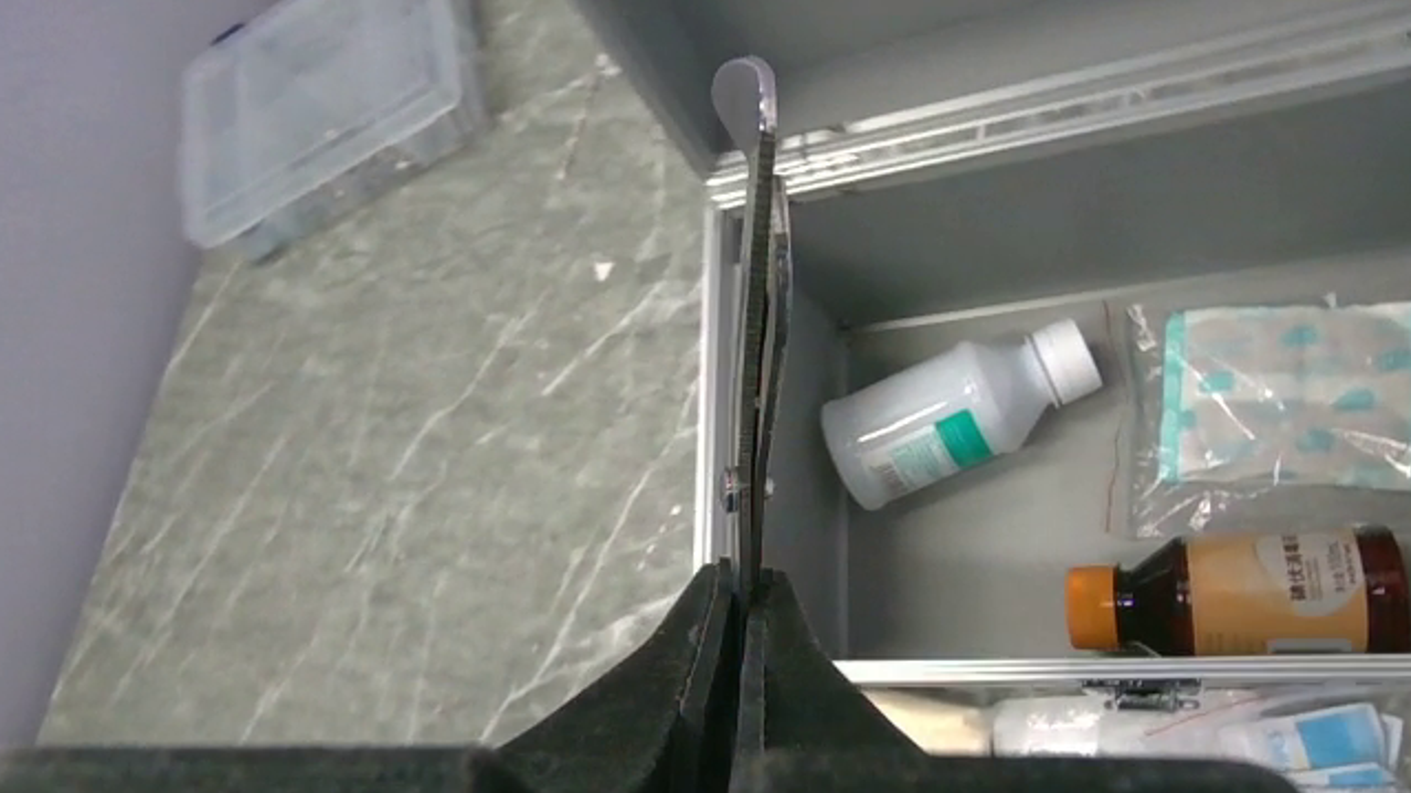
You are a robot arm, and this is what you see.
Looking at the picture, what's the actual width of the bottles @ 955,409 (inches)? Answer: 1.7 in.
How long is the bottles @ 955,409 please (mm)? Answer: 102 mm.
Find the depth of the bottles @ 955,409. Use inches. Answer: 13.7 in.
